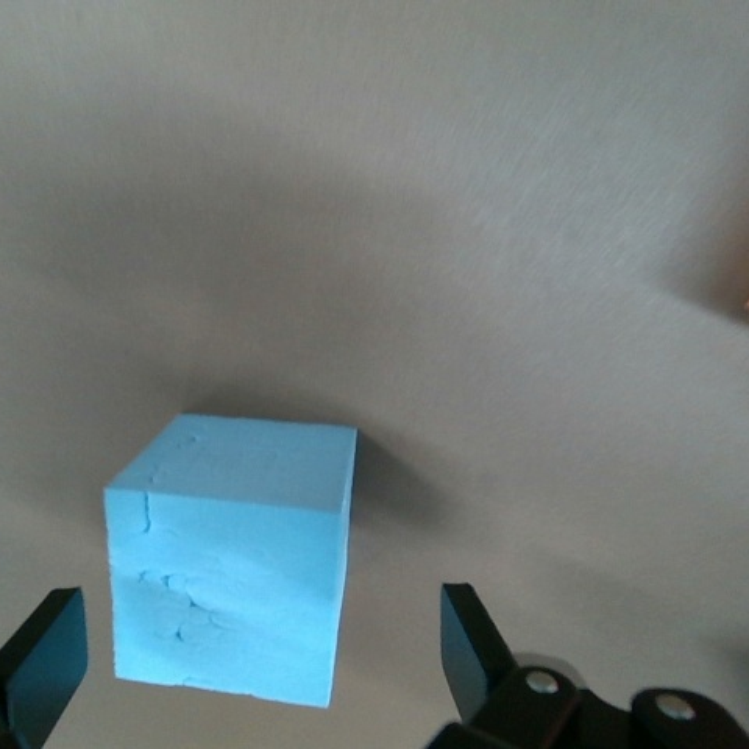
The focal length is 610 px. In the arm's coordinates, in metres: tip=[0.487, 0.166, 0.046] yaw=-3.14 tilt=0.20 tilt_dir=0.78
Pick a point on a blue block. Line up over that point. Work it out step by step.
Blue block: pixel (228, 514)
Where the gripper would land: (263, 596)
Offset right in the picture: about -0.007 m
Offset up in the picture: about 0.027 m
Picture right, in the arm's axes = (cos(yaw), sin(yaw)) = (cos(-3.14), sin(-3.14)) = (-1.000, -0.002)
Picture up, in the arm's axes = (-sin(yaw), cos(yaw)) = (0.002, -1.000)
Move = offset right * picture right + offset up * picture up = -0.007 * (-1.000, -0.002) + 0.027 * (0.002, -1.000) = (0.007, -0.027) m
New position = tip + move = (0.487, 0.166) + (0.007, -0.027) = (0.494, 0.139) m
Distance to move = sqrt(0.007^2 + (-0.027)^2) = 0.028 m
Already lined up (within 0.02 m)? 0.028 >= 0.02, so no
